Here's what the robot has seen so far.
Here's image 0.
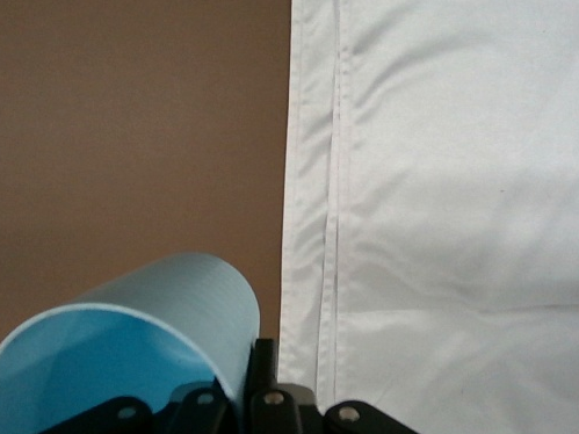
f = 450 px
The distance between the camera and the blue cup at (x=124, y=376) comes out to 191 millimetres.
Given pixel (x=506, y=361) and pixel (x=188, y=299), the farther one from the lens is pixel (x=506, y=361).
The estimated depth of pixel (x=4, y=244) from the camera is 456 millimetres.
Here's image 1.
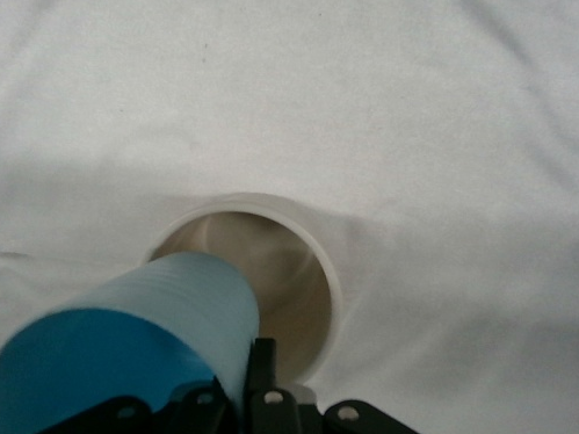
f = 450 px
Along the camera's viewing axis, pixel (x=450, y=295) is 282 millimetres out.
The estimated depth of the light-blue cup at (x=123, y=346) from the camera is 194 millimetres.
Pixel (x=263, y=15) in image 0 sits 423 millimetres from the camera.
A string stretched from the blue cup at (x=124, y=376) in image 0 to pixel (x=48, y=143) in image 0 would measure 335 millimetres.
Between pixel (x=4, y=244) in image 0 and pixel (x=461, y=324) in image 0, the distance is 480 millimetres.
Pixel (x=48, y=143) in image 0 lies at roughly 441 millimetres from the camera.
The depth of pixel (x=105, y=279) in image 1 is 291 millimetres.
